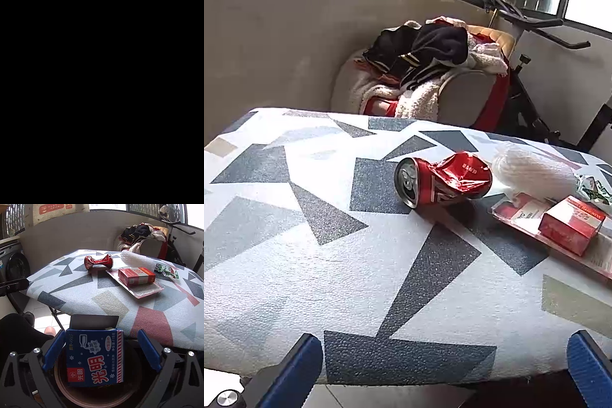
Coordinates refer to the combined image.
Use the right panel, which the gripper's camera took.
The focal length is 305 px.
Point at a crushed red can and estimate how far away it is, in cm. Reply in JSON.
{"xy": [445, 178], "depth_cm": 31.7}
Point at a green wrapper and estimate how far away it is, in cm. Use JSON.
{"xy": [593, 191], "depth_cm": 46.1}
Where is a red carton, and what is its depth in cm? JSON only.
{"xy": [573, 225], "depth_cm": 29.7}
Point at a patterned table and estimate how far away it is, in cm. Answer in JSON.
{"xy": [295, 265], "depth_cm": 23.0}
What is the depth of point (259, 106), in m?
0.956
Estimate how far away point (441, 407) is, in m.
0.645
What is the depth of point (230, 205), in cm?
27.0
